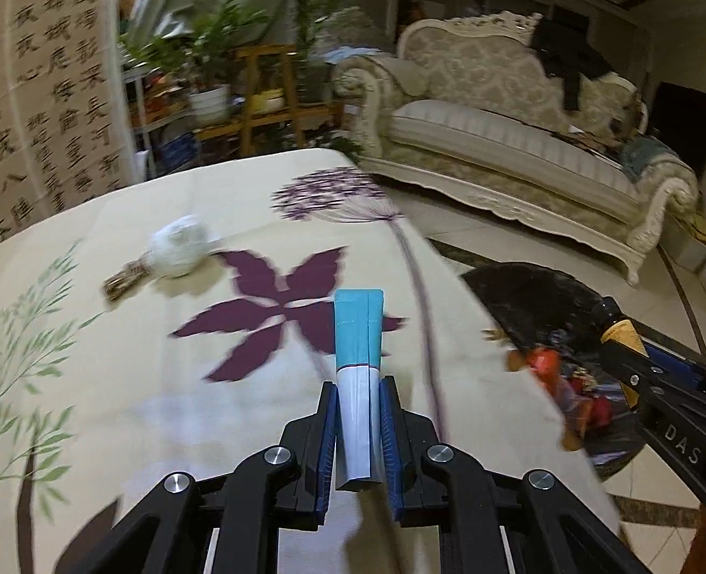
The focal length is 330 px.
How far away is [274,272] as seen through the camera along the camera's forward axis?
221mm

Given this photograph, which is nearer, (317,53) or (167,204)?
(167,204)

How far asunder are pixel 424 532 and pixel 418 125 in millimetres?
1510

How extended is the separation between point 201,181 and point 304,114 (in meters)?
0.975

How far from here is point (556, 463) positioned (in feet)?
0.403

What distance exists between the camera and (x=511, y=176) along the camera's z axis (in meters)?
1.314

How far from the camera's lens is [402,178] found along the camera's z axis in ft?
5.102

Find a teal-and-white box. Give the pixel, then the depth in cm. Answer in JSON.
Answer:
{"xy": [357, 358], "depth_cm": 12.5}

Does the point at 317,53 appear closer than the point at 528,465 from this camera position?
No

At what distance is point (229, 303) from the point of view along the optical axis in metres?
0.198

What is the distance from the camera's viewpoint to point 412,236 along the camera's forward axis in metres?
0.256

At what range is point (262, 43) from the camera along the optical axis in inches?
49.23

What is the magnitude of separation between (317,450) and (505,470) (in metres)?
0.100

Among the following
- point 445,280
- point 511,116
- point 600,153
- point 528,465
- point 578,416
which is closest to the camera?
point 528,465

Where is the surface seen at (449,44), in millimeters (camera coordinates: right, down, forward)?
(578, -1495, 1559)

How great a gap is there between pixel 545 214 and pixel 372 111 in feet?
3.076

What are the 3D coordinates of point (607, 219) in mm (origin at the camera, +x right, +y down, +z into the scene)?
(1181, -339, 1184)

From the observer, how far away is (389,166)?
154.4cm
